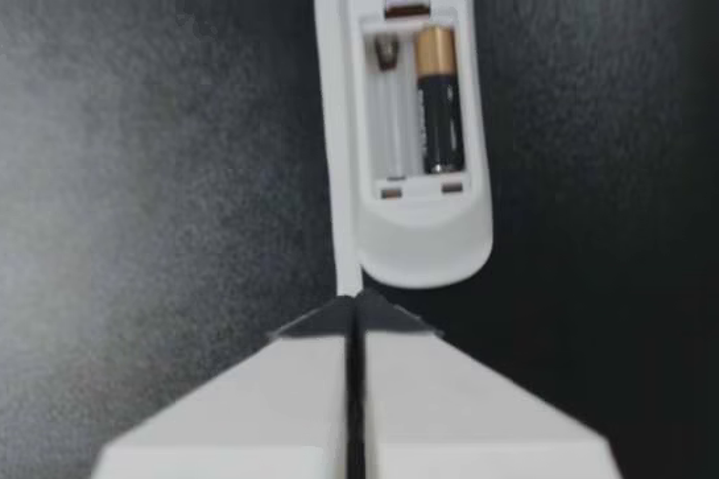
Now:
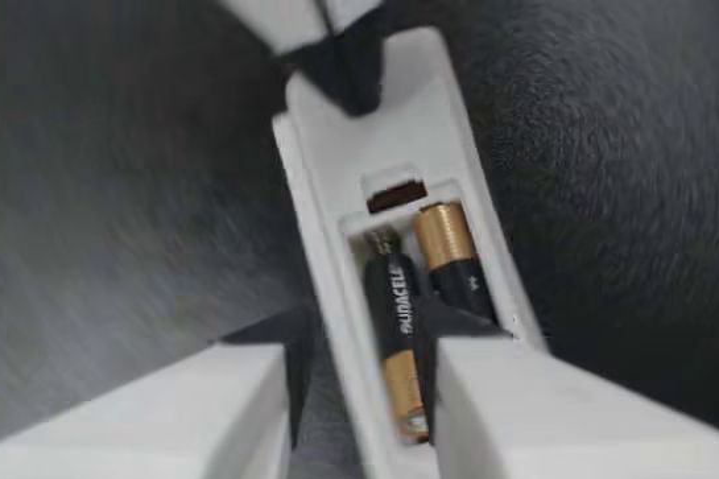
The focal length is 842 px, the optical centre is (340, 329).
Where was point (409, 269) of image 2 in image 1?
[403, 70]
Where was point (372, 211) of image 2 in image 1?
[386, 17]
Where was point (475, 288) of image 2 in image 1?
[450, 98]
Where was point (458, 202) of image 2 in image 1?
[452, 28]
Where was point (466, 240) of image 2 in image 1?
[451, 60]
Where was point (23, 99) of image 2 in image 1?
out of view
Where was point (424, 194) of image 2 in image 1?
[428, 15]
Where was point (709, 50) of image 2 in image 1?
out of view
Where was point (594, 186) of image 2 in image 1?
[548, 41]
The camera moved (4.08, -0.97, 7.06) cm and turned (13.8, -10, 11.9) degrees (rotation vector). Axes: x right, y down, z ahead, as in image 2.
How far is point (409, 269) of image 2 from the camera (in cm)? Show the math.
Match in image 1: (403, 70)
Lens distortion: small
Without the rotation = (403, 70) rotated by (-13.8, 10, -11.9) degrees = (514, 254)
Shift in x = 514 - 409 = 105 px
Pixels from centre = 514 - 340 = 174 px
Depth = (focal length · move right - pixels from centre · move ahead) / shift = (842 · 4.08 - 174 · 7.06) / 105 = (3435.36 - 1228.44) / 105 = 2206.92 / 105 = 21.0 cm
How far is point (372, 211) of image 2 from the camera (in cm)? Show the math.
Match in image 1: (386, 17)
Lens distortion: small
Without the rotation = (386, 17) rotated by (-13.8, 10, -11.9) degrees = (486, 211)
Shift in x = 486 - 372 = 114 px
Pixels from centre = 486 - 340 = 146 px
Depth = (focal length · move right - pixels from centre · move ahead) / shift = (842 · 4.08 - 146 · 7.06) / 114 = (3435.36 - 1030.76) / 114 = 2404.6 / 114 = 21.1 cm
